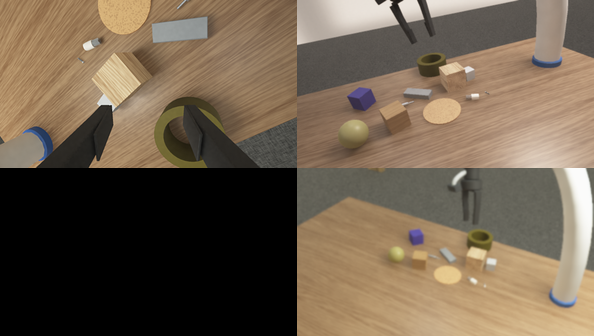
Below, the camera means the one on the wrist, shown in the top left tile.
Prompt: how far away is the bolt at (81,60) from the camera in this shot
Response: 32.0 cm.

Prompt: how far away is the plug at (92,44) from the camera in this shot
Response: 29.4 cm.

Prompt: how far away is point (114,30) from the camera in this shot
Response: 28.4 cm.

